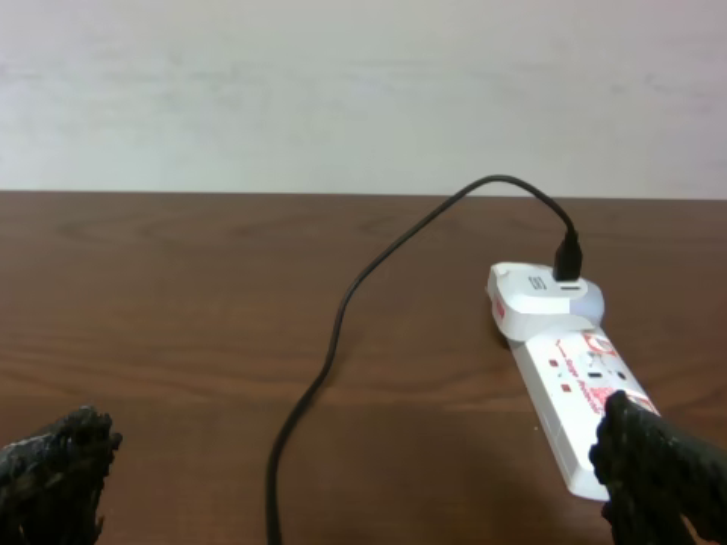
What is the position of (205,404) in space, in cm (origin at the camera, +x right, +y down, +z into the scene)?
(-10.4, 8.7, 31.7)

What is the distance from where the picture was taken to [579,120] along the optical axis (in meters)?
0.581

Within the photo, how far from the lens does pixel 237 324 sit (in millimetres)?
390

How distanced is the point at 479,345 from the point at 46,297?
369 millimetres

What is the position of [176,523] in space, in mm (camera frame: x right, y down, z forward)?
(-97, 130, 249)

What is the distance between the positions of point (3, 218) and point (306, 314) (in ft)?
1.346

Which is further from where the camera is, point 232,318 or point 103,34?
point 103,34

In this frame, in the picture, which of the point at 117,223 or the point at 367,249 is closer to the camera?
the point at 367,249

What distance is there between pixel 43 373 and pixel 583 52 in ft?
1.962

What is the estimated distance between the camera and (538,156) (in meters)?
0.603

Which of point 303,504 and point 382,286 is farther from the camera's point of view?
point 382,286

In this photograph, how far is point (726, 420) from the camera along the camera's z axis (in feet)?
1.026

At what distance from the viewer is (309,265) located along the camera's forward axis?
0.467 m

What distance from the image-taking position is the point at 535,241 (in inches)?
20.11

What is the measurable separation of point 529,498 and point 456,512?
4.1 centimetres

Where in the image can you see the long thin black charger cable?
[336,329]

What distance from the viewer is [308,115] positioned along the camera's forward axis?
57.3 centimetres

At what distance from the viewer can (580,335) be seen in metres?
0.323
